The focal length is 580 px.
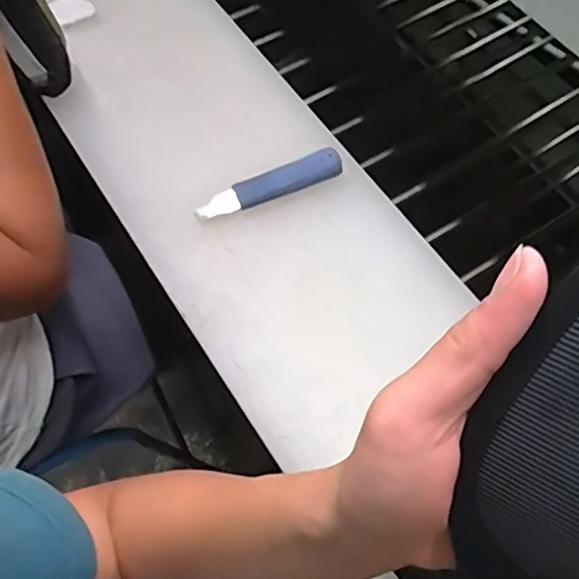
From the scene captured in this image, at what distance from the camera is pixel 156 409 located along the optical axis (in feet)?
4.150

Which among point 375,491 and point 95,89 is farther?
point 95,89

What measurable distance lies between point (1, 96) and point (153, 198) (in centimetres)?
16.3

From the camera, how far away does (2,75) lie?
0.494m

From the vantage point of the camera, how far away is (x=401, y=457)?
185 millimetres

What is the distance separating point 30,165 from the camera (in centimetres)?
50.9

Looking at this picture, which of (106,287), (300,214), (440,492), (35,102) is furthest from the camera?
(106,287)

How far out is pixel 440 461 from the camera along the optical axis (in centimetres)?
18.5

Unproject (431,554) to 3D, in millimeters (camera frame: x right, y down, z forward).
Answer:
(57, 107, 219)

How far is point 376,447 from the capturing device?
189 millimetres

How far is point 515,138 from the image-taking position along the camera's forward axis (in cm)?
77.2

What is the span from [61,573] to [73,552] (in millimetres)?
16

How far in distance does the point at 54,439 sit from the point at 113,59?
0.454 meters

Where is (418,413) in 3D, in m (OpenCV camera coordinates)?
(0.042, 0.041, 0.182)

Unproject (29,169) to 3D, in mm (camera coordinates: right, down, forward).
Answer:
(-206, -94, 509)

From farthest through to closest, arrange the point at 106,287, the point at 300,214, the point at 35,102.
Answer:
the point at 106,287 > the point at 35,102 > the point at 300,214

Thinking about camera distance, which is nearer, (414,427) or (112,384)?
(414,427)

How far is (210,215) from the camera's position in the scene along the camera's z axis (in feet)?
2.005

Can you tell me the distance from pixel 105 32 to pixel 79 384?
42.7 centimetres

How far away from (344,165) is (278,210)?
0.276 feet

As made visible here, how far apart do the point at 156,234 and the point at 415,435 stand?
468mm

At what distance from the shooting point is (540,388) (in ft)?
0.567

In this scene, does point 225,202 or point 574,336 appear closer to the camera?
point 574,336
